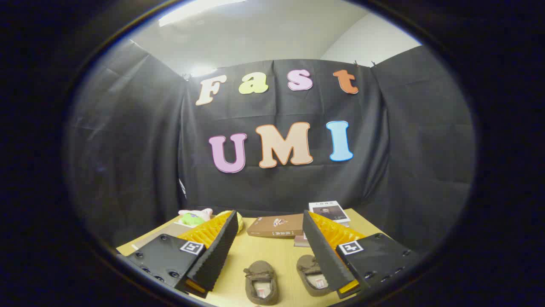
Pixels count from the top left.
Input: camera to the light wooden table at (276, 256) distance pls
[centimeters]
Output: 41.8 cm.
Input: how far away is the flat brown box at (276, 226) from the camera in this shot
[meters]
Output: 0.594 m.
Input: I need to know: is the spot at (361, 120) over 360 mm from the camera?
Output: Yes.
